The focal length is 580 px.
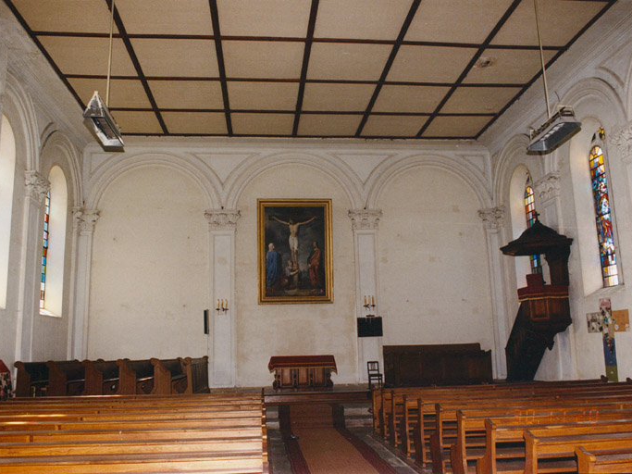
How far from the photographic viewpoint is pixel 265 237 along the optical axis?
13.4 metres

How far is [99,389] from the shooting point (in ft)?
30.7

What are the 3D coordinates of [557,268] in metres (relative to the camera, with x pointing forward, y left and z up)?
(10.85, -4.48, -0.57)

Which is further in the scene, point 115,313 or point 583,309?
point 115,313

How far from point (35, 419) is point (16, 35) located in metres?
6.55

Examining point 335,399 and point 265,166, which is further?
point 265,166

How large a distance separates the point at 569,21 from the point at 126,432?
333 inches

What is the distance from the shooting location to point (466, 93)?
1137 centimetres

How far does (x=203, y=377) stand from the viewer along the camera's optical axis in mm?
12112

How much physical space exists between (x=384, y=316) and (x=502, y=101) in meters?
5.30

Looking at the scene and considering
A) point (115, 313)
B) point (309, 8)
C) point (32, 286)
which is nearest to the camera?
point (309, 8)

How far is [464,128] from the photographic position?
1321 cm

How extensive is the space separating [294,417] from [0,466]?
25.3ft

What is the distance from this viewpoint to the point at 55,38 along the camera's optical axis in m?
9.00

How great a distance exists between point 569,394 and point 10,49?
919 centimetres

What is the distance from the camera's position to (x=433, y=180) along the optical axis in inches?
560

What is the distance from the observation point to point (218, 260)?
13.2 metres

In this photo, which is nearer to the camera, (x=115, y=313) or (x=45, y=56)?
(x=45, y=56)

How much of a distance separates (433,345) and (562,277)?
3.56 m

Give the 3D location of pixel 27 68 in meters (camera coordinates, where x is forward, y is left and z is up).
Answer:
(9.68, 4.80, 2.81)

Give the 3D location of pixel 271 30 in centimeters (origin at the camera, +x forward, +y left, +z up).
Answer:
(891, 68, 316)

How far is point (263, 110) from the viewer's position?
1199cm

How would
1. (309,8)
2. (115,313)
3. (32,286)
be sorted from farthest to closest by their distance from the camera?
(115,313) → (32,286) → (309,8)
